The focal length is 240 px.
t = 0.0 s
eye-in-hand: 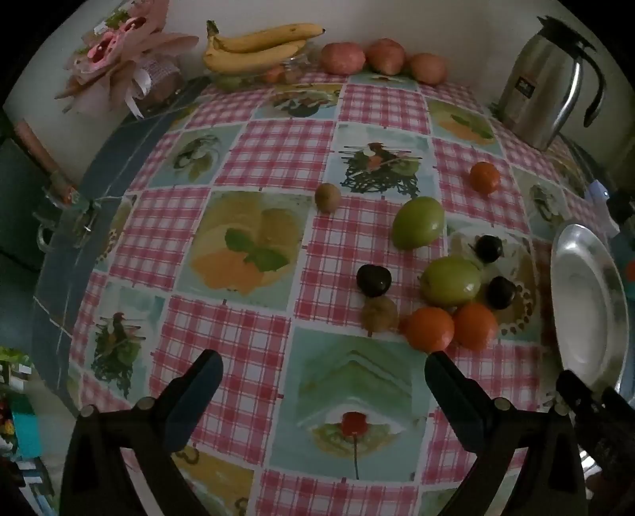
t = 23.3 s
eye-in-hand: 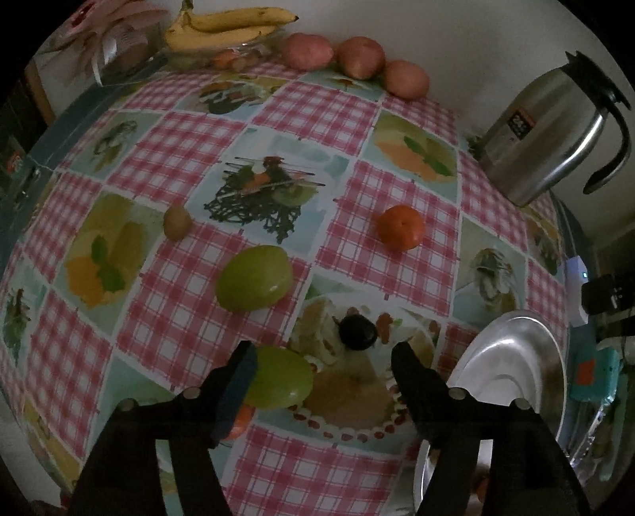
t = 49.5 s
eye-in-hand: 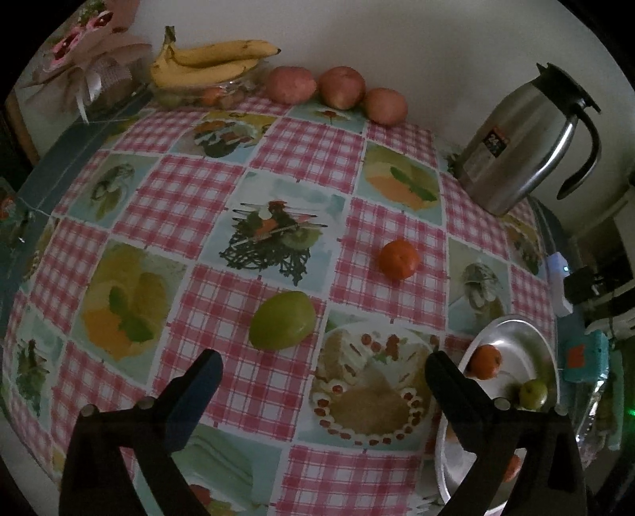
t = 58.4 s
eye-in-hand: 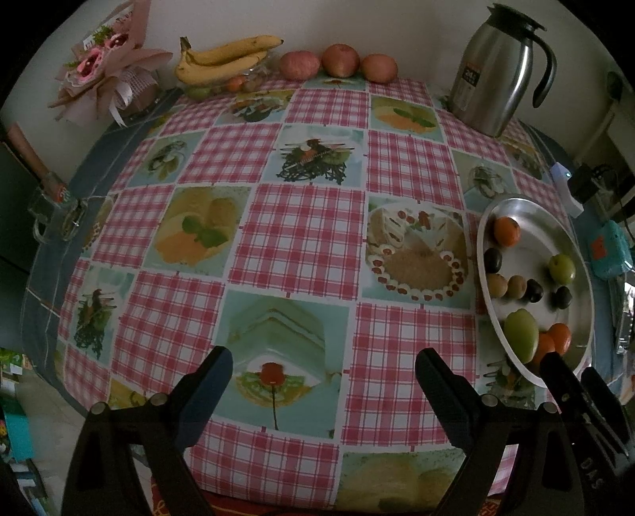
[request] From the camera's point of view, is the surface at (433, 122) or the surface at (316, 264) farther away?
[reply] surface at (433, 122)
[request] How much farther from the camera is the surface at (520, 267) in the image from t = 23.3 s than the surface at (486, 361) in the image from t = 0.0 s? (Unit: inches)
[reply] 2.2
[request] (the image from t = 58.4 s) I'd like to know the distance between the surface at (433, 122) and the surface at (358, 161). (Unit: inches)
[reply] 7.1
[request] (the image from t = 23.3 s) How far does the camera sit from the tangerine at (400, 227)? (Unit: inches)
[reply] 6.8
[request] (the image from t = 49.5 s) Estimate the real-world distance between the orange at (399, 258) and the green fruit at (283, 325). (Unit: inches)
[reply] 4.5
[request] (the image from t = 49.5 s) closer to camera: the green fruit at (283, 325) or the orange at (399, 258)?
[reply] green fruit
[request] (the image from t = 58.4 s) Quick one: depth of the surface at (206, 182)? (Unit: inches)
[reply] 10.5
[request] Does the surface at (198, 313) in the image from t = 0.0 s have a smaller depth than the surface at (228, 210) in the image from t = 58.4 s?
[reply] Yes.
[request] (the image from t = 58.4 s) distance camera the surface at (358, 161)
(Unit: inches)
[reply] 10.7
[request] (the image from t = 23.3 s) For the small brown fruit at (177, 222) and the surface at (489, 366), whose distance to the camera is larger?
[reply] surface at (489, 366)
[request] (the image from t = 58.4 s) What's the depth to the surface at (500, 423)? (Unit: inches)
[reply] 2.0
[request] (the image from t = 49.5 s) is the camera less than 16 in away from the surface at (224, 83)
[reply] Yes.
